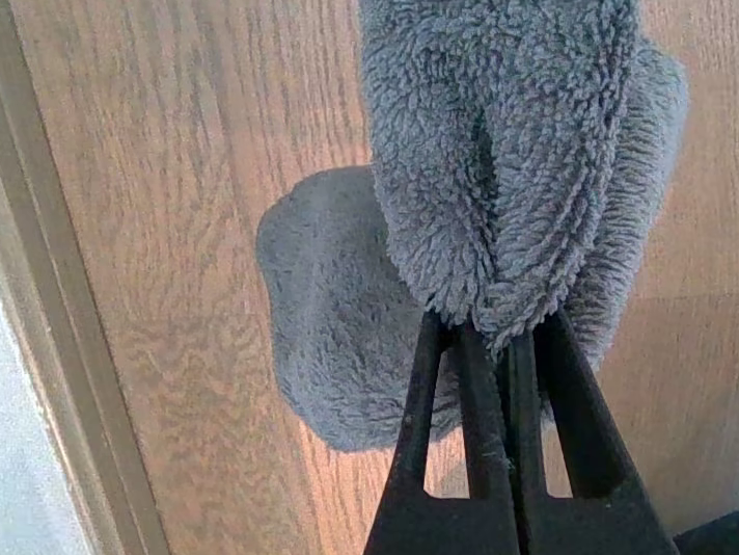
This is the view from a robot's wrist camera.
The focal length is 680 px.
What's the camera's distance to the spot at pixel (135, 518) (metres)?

0.54

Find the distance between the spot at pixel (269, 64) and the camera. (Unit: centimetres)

44

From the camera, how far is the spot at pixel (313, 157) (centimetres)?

46

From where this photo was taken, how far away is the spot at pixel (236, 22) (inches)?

17

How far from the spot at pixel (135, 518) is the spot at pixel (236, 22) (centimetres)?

38

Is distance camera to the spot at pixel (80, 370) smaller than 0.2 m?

no

